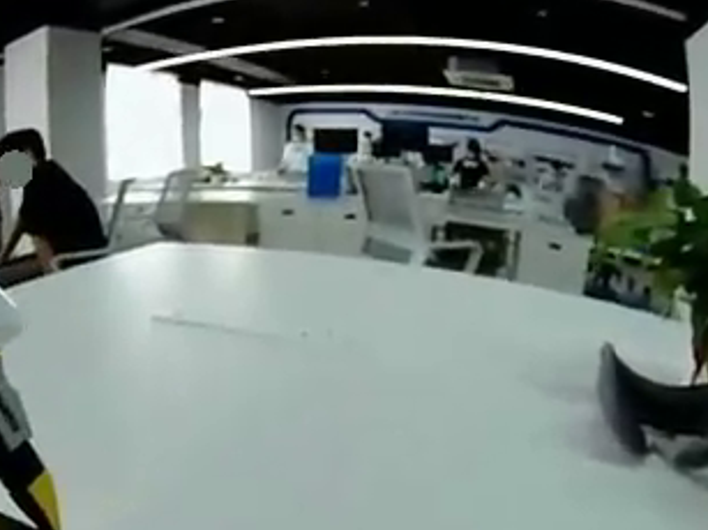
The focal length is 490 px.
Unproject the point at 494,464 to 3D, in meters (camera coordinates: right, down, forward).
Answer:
(0.122, 0.155, 0.367)

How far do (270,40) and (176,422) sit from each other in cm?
532.1

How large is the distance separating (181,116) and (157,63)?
76.1 cm

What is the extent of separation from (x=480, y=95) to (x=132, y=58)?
156.46 inches

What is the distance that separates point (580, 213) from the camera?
9.804ft

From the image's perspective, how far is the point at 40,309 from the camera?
69.2cm

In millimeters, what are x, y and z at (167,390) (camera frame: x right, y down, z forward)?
(-185, 122, 445)

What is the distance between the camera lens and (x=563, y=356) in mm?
639

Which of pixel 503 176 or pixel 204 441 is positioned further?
pixel 503 176

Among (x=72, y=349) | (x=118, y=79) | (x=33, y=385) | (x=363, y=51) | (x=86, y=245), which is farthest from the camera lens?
(x=363, y=51)

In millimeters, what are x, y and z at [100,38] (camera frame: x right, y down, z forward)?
(-2145, -2278, 3770)

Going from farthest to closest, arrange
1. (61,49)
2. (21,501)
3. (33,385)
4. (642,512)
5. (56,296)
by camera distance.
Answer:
(61,49)
(56,296)
(33,385)
(642,512)
(21,501)

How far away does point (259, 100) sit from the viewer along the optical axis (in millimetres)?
5656

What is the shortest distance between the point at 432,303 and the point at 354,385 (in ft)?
1.24

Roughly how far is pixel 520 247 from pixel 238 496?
256.1 centimetres

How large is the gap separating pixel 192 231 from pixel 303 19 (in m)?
2.59

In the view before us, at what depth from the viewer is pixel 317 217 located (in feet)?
9.26

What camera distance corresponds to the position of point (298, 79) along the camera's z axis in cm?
563.6

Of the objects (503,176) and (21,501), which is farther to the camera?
(503,176)

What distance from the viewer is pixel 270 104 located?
5691mm

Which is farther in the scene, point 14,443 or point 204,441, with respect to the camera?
point 204,441

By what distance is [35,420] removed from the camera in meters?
0.36

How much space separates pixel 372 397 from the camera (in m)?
0.47
